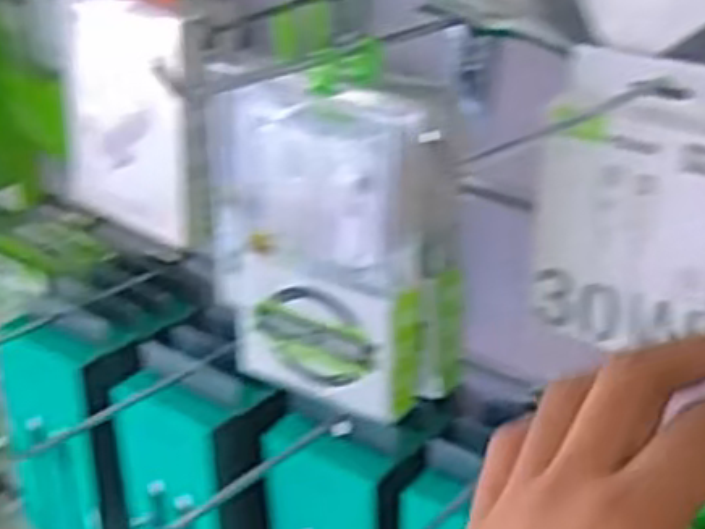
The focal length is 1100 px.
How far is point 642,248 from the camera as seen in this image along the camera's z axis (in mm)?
435

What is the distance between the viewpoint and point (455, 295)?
47.8 cm

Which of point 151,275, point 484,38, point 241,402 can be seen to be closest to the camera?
point 484,38

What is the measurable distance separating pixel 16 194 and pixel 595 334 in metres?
0.455

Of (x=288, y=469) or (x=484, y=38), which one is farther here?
(x=288, y=469)

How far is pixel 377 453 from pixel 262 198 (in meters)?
0.164

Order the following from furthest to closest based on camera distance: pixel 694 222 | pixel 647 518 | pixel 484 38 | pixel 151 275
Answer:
pixel 151 275 > pixel 484 38 > pixel 694 222 > pixel 647 518

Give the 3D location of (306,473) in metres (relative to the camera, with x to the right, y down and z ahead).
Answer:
(-0.024, 0.109, 0.578)

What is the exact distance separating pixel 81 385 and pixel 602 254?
330 mm

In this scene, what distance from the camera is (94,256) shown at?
2.383 feet

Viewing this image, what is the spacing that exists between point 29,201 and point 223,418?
26.7 centimetres

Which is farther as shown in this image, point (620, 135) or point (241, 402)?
point (241, 402)

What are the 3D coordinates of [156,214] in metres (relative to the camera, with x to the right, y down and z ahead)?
(-0.107, -0.027, 0.614)

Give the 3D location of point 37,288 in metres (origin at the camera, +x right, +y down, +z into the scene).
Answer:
(-0.192, 0.015, 0.692)

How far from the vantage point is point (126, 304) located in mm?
681

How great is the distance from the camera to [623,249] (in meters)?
0.440

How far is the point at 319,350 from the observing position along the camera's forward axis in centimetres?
48.2

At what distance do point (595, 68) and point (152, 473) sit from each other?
1.149 feet

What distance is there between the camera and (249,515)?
2.024ft

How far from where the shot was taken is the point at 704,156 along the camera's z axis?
405 millimetres

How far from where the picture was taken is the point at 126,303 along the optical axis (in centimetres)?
68.2

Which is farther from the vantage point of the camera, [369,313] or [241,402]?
[241,402]

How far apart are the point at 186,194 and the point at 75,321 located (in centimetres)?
11.6
